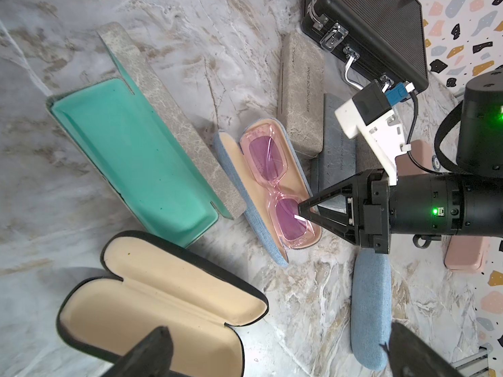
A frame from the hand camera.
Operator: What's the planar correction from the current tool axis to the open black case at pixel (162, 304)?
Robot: left 4.5 in and down 3.6 in
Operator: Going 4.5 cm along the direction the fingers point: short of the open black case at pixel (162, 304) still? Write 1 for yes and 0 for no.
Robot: 1
